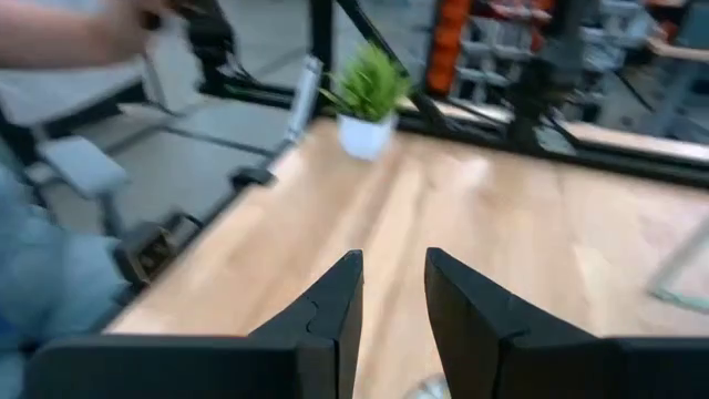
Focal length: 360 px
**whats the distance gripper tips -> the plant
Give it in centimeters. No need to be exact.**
42

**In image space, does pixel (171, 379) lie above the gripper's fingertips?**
no

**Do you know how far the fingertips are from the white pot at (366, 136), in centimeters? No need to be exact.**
44

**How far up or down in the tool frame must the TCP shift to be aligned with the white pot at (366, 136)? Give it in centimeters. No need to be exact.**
down by 4

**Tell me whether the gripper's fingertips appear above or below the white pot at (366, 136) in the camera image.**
below

